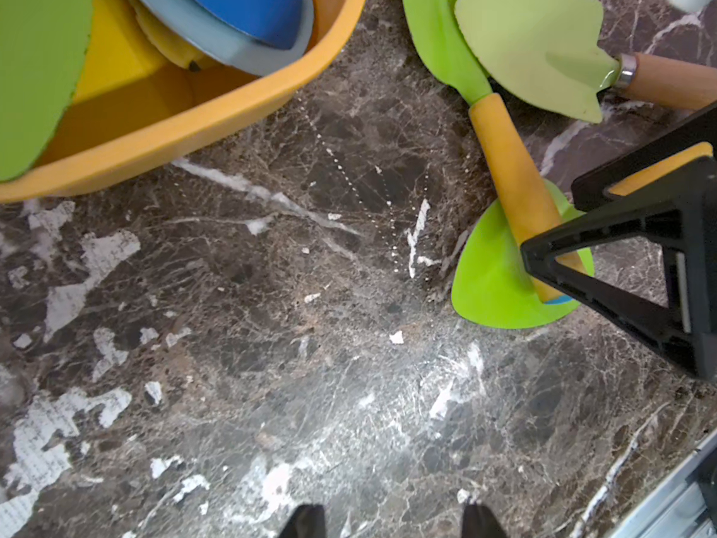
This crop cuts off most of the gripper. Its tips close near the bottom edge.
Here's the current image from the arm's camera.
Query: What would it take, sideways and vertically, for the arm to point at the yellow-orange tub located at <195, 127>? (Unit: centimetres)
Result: left by 5.7; up by 7.1
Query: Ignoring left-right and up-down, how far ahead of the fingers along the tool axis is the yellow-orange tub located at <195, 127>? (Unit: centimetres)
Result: 6.5
